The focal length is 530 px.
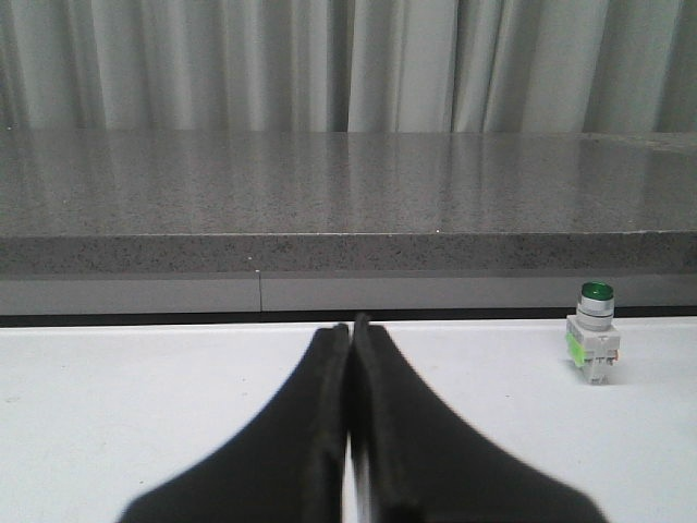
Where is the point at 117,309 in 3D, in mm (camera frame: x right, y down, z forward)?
(-232, 73, 537)

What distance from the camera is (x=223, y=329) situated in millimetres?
530

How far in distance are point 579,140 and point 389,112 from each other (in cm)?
37.8

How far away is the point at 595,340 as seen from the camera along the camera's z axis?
430 mm

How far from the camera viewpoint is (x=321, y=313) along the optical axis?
0.554 meters

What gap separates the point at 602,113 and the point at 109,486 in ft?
3.899

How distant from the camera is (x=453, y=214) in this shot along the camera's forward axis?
56.7 cm

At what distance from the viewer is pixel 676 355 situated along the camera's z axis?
0.487 metres

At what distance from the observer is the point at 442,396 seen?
43.2cm

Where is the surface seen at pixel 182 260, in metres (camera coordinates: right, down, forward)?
(-0.161, 0.023, 0.515)

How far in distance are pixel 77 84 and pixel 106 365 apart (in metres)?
0.831

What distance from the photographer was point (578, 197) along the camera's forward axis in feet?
2.060

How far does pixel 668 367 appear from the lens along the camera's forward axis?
47.0 cm

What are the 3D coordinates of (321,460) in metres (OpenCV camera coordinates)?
(-0.003, 0.028, 0.068)

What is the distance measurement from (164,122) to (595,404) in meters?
0.979

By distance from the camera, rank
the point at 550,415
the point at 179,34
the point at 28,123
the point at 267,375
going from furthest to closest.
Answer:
the point at 28,123 → the point at 179,34 → the point at 267,375 → the point at 550,415

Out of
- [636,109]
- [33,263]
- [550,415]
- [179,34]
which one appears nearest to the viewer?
[550,415]

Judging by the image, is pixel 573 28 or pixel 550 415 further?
pixel 573 28

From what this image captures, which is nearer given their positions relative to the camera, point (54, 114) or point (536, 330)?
point (536, 330)

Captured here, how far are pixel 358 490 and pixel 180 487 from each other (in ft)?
0.141

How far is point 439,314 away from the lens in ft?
1.829

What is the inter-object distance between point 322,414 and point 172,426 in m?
0.358

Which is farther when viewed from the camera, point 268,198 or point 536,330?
point 268,198
